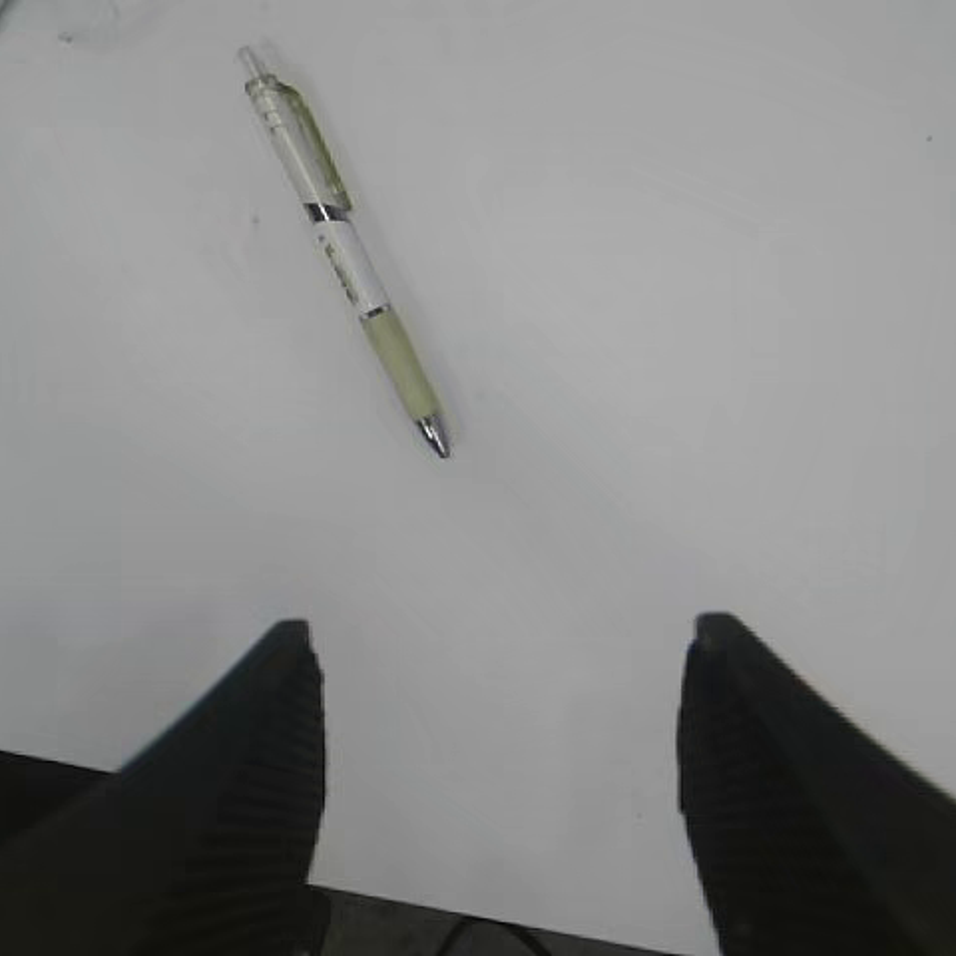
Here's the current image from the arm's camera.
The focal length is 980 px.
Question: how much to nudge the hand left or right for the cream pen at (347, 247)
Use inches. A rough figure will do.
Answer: Left by 2 in.

